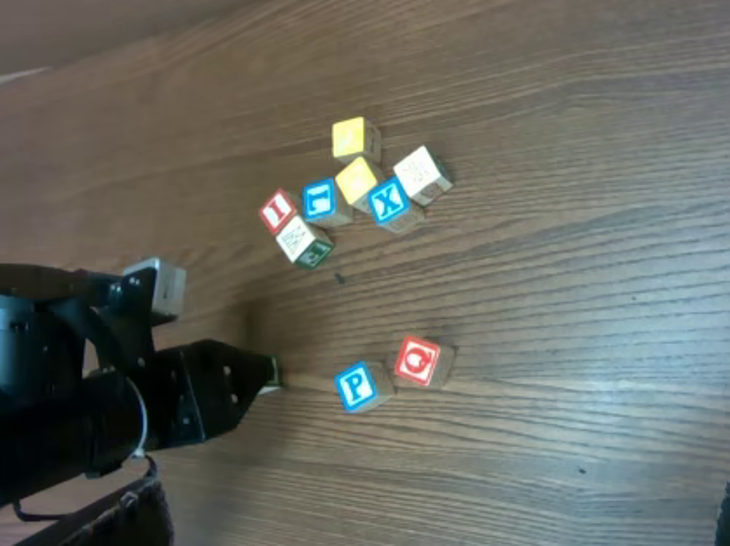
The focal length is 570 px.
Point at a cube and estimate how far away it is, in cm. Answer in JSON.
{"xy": [327, 210], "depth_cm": 46.2}
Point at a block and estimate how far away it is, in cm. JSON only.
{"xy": [365, 389], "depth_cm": 42.3}
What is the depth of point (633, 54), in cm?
40.5
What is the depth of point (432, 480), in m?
0.43
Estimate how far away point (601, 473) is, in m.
0.38
